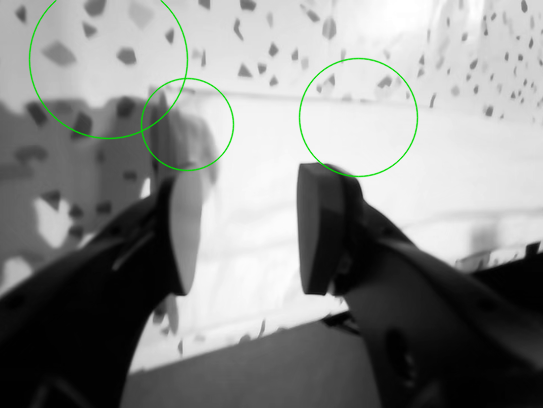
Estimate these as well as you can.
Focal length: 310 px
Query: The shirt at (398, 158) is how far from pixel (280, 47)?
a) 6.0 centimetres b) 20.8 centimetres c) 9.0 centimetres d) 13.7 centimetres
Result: d
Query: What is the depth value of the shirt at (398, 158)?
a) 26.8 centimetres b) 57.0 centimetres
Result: a
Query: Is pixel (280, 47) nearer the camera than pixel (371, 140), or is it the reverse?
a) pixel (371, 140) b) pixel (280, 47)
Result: b
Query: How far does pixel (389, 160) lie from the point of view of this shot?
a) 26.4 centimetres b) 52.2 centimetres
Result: a
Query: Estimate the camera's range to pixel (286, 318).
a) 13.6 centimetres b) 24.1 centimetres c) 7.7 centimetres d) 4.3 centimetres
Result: b
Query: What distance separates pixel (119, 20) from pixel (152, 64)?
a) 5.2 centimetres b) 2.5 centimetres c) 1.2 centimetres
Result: b
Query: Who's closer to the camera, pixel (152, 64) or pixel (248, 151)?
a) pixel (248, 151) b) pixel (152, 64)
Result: b
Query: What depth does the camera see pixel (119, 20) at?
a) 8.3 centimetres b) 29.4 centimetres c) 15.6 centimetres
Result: c
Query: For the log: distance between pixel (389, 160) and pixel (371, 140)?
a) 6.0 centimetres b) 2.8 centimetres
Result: b
